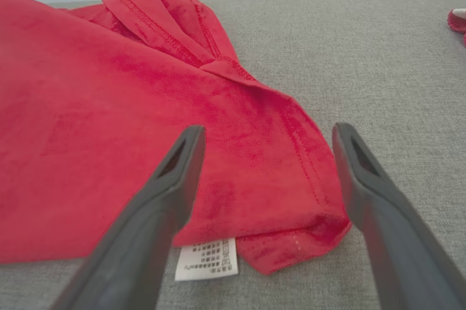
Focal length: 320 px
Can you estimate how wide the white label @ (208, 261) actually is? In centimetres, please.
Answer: 1.5 cm
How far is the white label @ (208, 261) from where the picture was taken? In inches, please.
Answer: 5.6 in
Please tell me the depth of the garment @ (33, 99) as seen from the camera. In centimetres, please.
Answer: 19.3 cm
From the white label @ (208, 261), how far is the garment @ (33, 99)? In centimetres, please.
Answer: 15.0 cm
